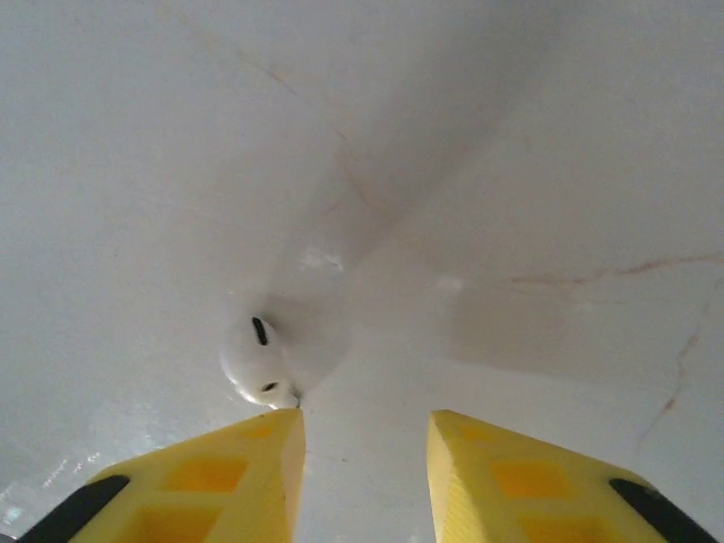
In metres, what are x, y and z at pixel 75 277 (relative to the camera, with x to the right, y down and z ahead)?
(-0.083, 0.002, 0.129)

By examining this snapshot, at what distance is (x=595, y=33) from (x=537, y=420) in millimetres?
82

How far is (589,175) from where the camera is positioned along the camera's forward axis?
0.254 feet

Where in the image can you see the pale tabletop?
(544, 160)

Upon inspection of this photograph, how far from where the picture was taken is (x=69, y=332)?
142 mm

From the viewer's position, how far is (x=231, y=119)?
0.092 meters

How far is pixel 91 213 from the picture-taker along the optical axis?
4.53 inches

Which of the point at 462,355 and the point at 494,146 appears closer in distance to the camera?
the point at 494,146

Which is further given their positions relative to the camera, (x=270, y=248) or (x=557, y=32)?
(x=270, y=248)

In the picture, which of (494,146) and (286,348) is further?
(286,348)

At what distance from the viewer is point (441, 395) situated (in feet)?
0.362

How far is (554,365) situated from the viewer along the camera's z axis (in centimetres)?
9.7

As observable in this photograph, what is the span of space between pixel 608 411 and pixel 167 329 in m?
0.116

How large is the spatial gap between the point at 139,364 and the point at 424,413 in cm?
9.0

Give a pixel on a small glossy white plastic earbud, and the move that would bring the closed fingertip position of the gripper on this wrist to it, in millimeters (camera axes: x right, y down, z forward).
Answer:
(273, 358), offset (-25, -10, 27)

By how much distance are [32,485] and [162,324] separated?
0.499ft

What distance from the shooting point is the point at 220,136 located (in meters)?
0.094

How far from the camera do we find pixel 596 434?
0.103 metres

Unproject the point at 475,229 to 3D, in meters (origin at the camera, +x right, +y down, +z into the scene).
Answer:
(0.023, -0.008, 0.088)
